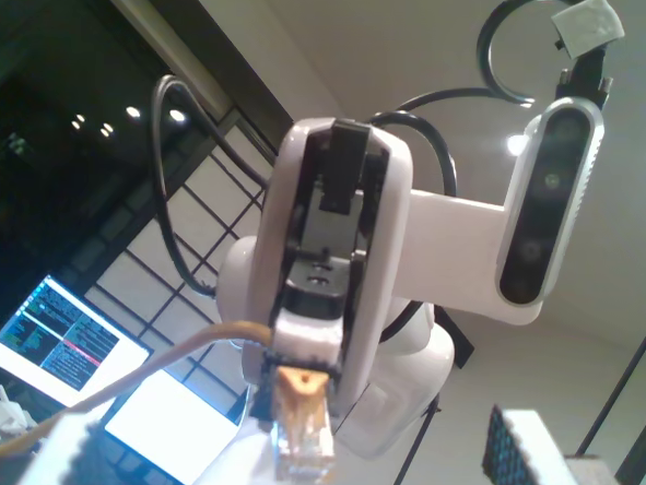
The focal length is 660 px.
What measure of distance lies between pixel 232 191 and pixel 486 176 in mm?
1123

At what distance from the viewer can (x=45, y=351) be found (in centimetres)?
203.5

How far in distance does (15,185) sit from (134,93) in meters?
0.63

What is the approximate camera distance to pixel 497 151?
2660mm

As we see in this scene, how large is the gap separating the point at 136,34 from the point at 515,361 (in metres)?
2.53

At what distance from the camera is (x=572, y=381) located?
3.41 metres

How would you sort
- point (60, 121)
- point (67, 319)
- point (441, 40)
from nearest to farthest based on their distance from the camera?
point (67, 319)
point (441, 40)
point (60, 121)

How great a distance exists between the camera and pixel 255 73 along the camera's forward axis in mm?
2915

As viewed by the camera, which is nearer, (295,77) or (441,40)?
(441,40)

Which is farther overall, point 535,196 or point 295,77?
point 295,77

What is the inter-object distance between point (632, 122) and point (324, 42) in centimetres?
124.8

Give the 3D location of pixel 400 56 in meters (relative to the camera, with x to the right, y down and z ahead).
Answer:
(0.296, -0.711, 2.564)

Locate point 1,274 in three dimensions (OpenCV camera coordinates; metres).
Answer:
(-1.230, 0.124, 2.558)

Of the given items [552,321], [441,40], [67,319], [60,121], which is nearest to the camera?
[67,319]

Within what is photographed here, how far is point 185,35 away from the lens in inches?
110.17

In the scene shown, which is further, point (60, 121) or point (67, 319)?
point (60, 121)

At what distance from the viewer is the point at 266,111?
297.0 cm

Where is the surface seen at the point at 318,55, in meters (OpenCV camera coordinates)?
(-0.019, -0.812, 2.908)

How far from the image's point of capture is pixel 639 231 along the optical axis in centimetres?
263.2

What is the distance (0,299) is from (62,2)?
1185mm

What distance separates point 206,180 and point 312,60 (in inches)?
28.03

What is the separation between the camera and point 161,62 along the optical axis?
2891 mm

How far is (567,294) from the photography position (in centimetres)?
335.9
